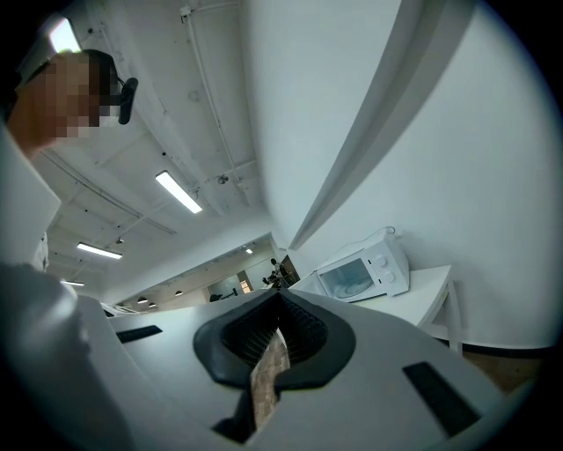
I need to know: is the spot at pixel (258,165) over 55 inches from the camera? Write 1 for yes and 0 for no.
1

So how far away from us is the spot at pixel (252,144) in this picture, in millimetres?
2086 millimetres, roughly.

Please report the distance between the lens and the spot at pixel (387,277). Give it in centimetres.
Close to 44.0 centimetres.

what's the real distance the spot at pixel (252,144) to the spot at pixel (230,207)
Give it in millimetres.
The distance is about 2240 millimetres.

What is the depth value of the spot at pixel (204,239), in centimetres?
Approximately 353.7 centimetres.

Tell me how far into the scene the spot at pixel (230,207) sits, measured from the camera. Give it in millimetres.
3869 millimetres from the camera.

